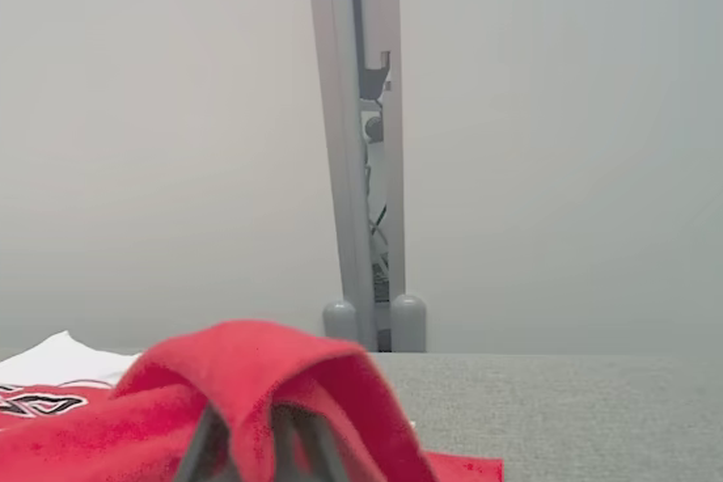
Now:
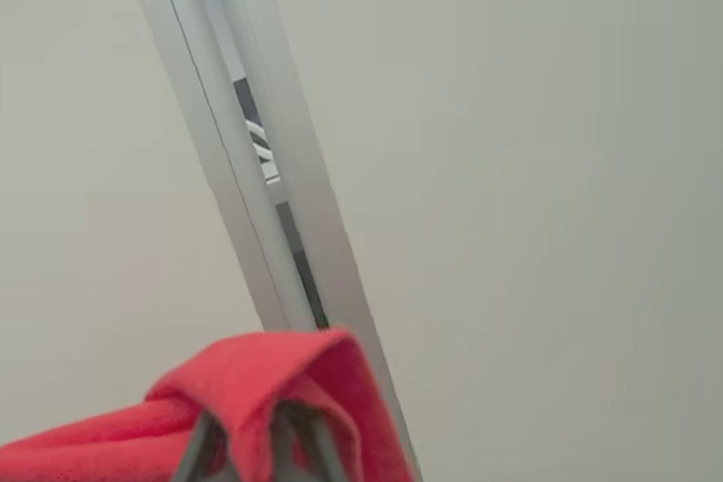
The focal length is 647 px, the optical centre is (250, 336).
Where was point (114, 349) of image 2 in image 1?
out of view
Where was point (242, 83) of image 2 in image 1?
out of view
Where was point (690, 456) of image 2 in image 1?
[568, 37]
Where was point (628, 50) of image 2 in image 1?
out of view
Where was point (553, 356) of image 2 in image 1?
out of view
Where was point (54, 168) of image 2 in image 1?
out of view
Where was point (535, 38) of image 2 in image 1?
out of view
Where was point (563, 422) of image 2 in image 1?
out of view
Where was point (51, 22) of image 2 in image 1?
out of view
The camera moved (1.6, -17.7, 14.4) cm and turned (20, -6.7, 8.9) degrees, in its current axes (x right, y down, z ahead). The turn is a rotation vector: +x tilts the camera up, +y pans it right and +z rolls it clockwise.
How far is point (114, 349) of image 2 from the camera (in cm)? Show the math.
In image 1: out of view, so can't triangulate
Estimated depth ≈ 49.9 cm
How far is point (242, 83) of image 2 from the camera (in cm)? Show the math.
In image 1: out of view, so can't triangulate
Estimated depth ≈ 41.6 cm
